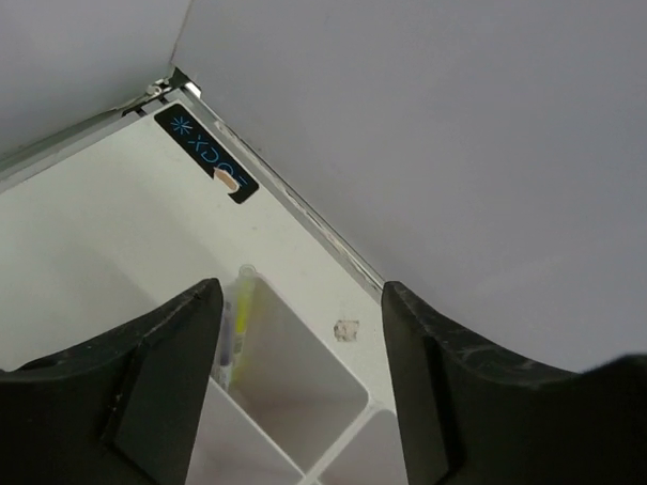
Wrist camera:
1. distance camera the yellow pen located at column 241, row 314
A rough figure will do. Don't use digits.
twenty-two centimetres
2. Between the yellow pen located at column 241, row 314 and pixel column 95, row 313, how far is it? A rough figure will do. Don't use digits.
thirteen centimetres
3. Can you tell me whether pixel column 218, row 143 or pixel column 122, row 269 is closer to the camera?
pixel column 122, row 269
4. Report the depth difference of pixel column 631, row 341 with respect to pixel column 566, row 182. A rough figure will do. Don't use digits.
six centimetres
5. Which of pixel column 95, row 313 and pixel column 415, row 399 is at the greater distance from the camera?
pixel column 95, row 313
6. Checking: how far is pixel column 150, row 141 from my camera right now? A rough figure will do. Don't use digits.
thirty-six centimetres
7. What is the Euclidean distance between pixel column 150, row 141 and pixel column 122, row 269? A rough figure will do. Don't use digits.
twelve centimetres
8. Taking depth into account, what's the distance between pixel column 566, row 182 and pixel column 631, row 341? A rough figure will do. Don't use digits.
seventeen centimetres
